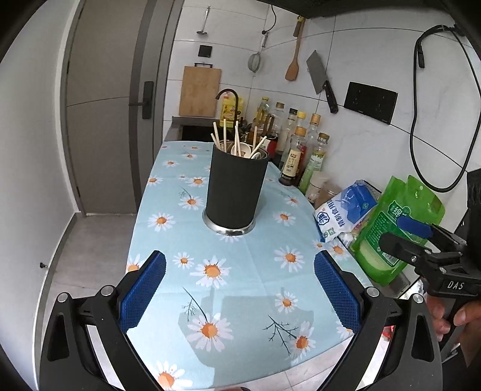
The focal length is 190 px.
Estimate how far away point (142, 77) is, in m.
0.93
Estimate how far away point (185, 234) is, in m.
0.35
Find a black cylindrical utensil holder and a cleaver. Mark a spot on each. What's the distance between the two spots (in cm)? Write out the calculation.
Black cylindrical utensil holder: at (236, 180), depth ≈ 31.6 cm
Cleaver: at (321, 83), depth ≈ 50.7 cm
Gap in the image plane ≈ 46.9 cm
Depth gap = 50.7 - 31.6 = 19.1 cm
Total distance = sqrt(gap in the image plane^2 + depth gap^2) = sqrt(46.9^2 + 19.1^2) = 50.6 cm
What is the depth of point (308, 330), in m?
0.22
